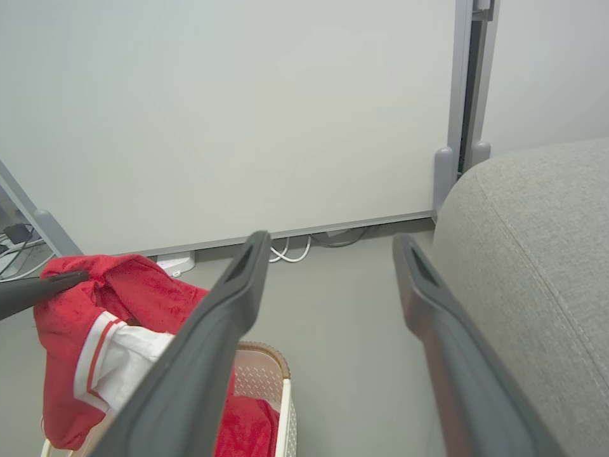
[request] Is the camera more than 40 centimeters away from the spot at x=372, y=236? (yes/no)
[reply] Yes
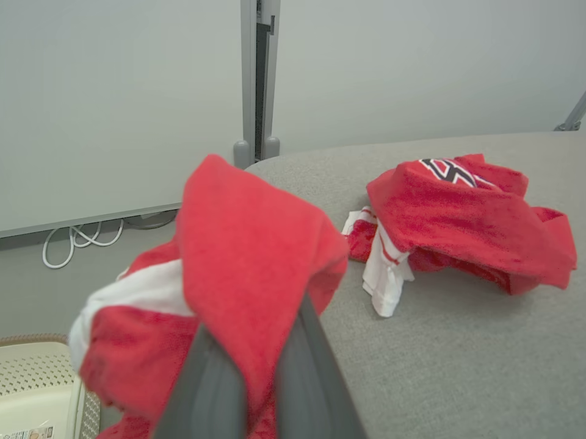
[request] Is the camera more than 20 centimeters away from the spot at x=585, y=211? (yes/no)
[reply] Yes
